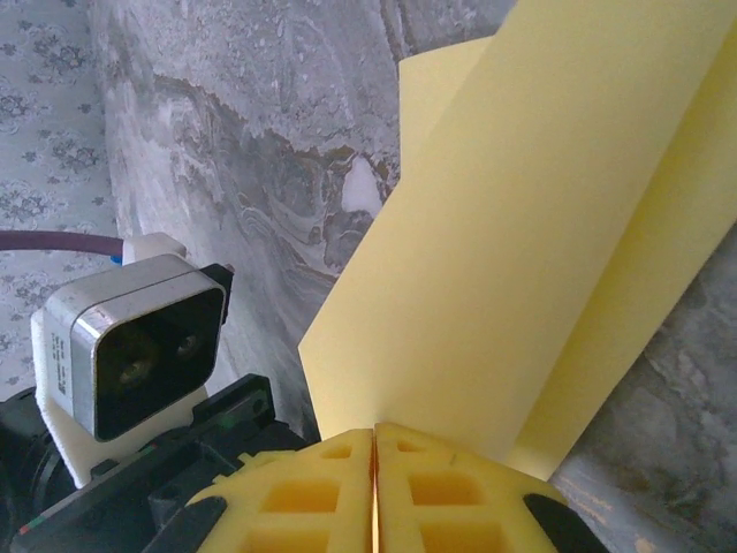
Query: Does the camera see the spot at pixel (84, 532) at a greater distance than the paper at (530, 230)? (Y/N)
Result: Y
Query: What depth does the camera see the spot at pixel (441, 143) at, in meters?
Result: About 0.086 m from the camera.
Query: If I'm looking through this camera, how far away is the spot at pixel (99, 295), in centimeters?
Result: It's roughly 11.5 cm from the lens.
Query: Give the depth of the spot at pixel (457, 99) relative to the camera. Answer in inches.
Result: It's about 3.3 in away.
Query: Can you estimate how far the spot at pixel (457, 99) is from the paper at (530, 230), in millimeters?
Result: It comes to 28 mm.
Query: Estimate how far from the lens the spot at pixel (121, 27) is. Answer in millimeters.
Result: I'd estimate 366 mm.
